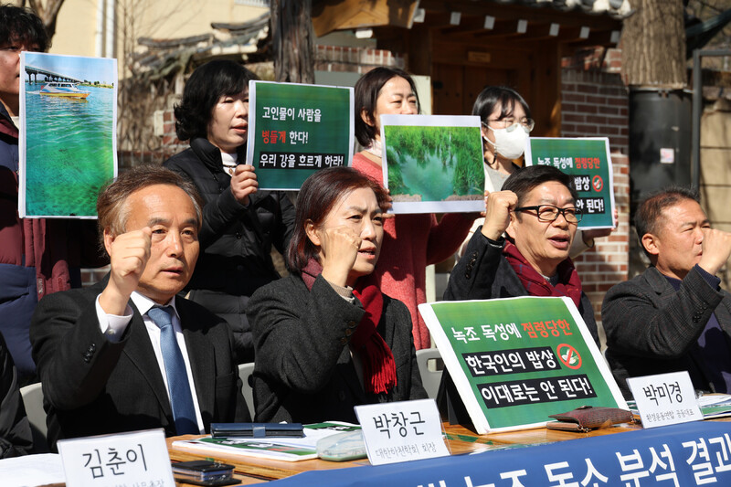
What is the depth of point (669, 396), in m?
2.475
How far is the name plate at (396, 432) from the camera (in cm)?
197.2
